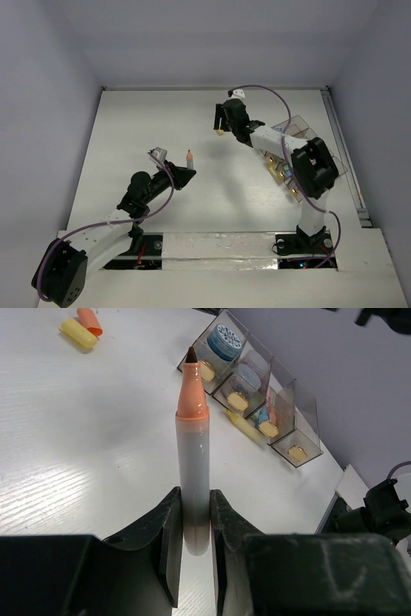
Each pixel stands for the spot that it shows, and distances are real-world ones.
Prompt: Find the distance between point (x=276, y=469) and point (x=385, y=388).
Response: 39.1 centimetres

Prompt: Please estimate how far the blue-and-white tub at (x=228, y=339) lies from point (x=216, y=399).
Response: 11.0 centimetres

Prompt: Give the depth of the blue-and-white tub at (x=228, y=339) relative to the camera.
Response: 45.5 centimetres

Prompt: How far is the pen at (x=194, y=452) from where the picture was taken?
Response: 11.0 centimetres

